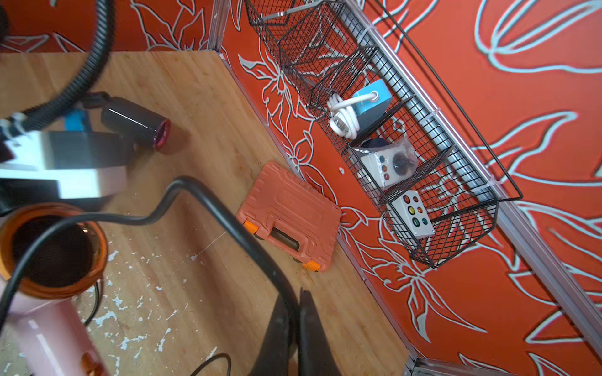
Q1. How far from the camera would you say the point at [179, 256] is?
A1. The point at [179, 256] sits about 44.5 centimetres away.

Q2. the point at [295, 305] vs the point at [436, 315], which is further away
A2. The point at [436, 315] lies farther out.

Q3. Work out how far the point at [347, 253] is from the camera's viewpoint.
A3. The depth is 67.0 centimetres.

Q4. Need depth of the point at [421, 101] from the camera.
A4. Around 40.1 centimetres.

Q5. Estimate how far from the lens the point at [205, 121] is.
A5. Maybe 61.4 centimetres.

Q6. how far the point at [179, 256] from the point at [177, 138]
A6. Straight line: 28.2 centimetres.

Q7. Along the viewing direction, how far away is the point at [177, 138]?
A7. Maybe 55.2 centimetres.

